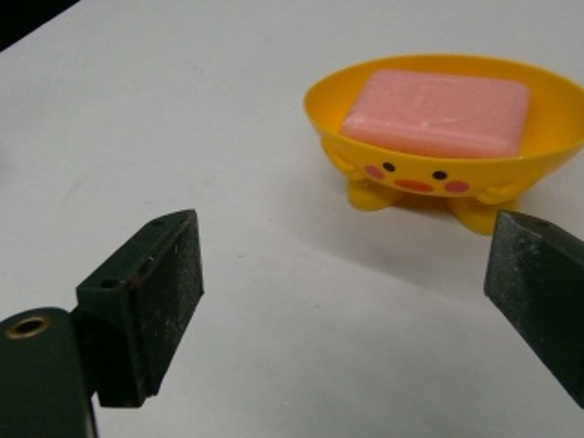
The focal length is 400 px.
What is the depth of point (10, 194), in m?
0.298
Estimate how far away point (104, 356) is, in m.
0.068
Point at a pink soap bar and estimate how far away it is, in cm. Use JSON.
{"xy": [431, 114], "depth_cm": 17.2}
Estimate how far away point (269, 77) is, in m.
0.324
